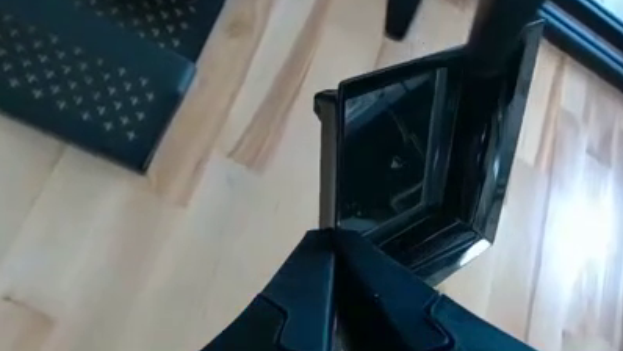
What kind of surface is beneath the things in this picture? A light plank floor
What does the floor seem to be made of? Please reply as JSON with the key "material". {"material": "wood"}
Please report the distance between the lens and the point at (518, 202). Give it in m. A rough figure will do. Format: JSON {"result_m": 0.48}
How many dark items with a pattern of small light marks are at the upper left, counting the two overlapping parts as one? Just one
